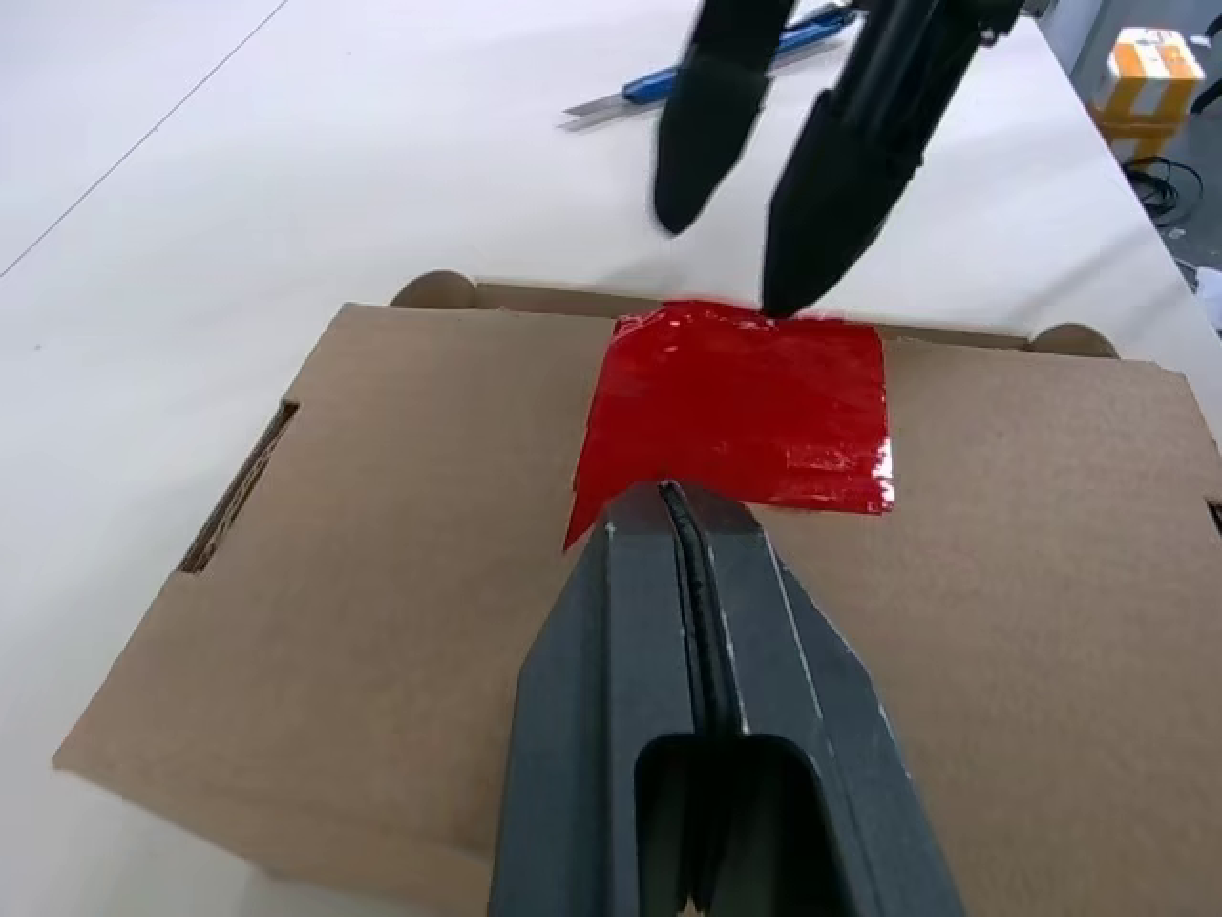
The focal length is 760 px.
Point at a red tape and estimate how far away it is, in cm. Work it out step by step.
Pixel: (736, 402)
Opposite edges: (587, 428), (885, 395)
Size in pixels = sqrt((885 - 587)^2 + (428 - 395)^2) = 300 px
Actual size ≈ 5.3 cm
Distance = focal length * actual size / size in pixels = 760 * 5.3 / 300 = 13.4 cm
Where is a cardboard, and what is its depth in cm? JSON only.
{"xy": [308, 698], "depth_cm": 10.6}
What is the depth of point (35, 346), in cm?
24.8
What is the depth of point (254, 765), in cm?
10.4
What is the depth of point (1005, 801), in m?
0.09
